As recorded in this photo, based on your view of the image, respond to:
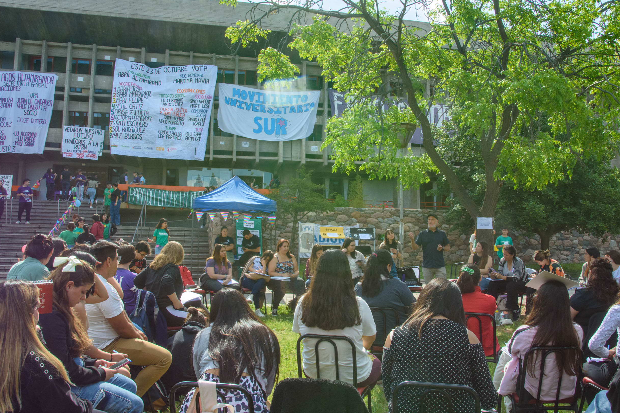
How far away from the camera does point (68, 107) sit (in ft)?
89.9

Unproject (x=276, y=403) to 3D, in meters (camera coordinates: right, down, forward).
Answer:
(-0.14, 0.86, 1.99)

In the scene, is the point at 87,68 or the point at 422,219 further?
the point at 87,68

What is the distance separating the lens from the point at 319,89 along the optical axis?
99.1 feet

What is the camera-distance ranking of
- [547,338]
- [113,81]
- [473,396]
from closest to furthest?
[473,396] → [547,338] → [113,81]

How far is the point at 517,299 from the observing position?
8058mm

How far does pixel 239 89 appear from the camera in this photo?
25.2m

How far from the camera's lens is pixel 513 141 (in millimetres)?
9520

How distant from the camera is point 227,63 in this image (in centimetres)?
2863

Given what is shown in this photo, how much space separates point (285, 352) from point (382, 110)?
818 centimetres

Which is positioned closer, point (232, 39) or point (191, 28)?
point (232, 39)

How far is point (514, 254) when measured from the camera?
769 centimetres

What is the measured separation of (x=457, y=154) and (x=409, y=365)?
17.9m

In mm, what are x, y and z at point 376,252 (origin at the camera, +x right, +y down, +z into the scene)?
(720, 496, 4827)

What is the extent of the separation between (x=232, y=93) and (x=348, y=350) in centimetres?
2343

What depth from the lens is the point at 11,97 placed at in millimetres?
24270

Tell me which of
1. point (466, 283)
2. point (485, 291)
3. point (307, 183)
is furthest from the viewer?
point (307, 183)

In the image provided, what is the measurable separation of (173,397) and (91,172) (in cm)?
2968

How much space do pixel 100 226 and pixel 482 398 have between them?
43.8ft

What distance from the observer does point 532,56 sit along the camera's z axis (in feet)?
27.9

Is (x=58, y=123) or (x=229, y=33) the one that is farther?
(x=58, y=123)

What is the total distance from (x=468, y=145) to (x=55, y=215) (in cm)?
1804

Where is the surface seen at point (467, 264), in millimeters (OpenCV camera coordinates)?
(2515, 922, 7081)
